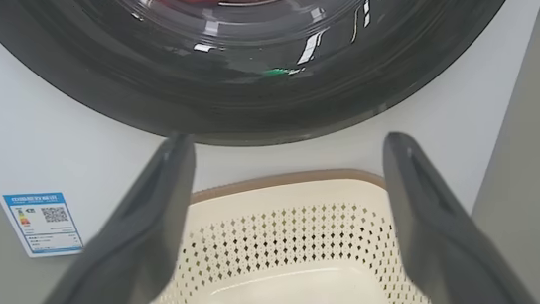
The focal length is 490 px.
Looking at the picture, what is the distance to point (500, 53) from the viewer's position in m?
0.47

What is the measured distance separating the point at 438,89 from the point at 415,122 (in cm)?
4.7

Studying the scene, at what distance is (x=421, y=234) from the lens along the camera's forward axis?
82 mm

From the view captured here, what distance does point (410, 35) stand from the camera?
1.446 ft

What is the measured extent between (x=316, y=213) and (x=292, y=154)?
0.09 metres

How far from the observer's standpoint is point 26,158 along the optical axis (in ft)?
1.74

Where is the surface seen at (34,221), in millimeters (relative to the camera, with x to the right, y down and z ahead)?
(-277, 81, 589)

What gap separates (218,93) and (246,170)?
129mm

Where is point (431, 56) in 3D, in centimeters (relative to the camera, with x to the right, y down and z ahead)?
(15.0, -8.8, 43.9)

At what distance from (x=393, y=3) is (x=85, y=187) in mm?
389

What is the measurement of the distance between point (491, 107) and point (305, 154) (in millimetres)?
213

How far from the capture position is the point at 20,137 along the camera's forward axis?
512 mm

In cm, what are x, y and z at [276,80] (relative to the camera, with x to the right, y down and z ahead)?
(0.7, -6.9, 47.2)

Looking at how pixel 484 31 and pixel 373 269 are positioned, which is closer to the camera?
pixel 484 31

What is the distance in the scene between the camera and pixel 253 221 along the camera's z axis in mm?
597

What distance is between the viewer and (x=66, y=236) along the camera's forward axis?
0.61 metres

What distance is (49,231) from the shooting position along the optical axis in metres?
0.60

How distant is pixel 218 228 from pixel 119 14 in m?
0.27

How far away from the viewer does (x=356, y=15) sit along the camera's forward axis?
17.93 inches
